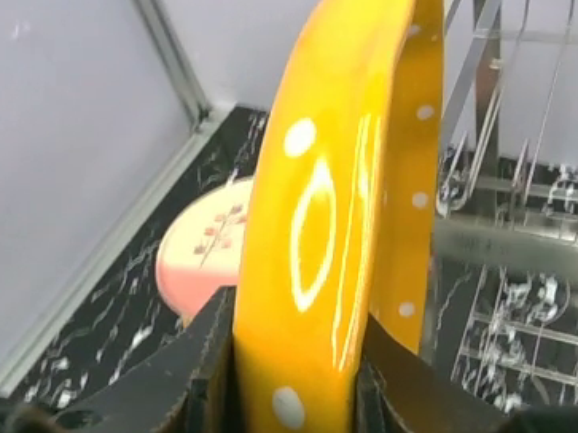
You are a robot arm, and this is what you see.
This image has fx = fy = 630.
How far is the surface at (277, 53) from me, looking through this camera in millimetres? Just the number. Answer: 861
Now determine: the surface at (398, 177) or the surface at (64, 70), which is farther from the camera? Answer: surface at (64, 70)
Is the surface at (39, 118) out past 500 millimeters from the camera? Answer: yes
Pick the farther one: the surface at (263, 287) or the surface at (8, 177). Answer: surface at (8, 177)
